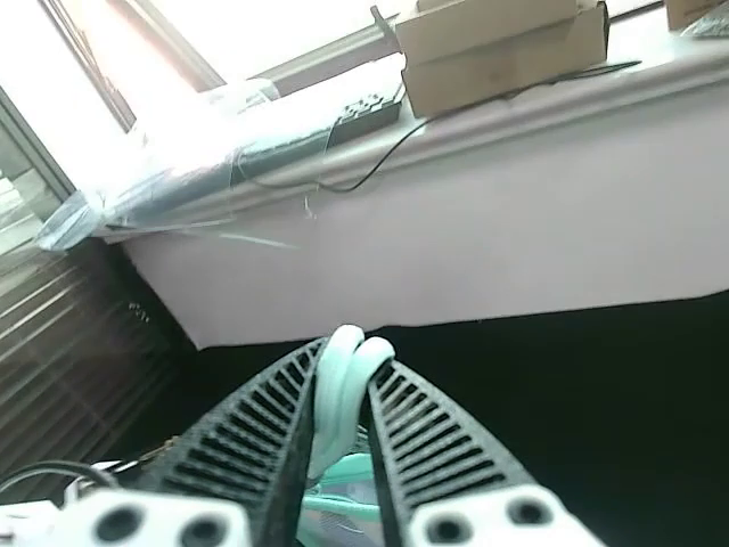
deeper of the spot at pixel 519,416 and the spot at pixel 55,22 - the spot at pixel 55,22
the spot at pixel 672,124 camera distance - 44.1cm
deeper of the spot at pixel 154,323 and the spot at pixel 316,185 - the spot at pixel 154,323
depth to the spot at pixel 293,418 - 10.5cm
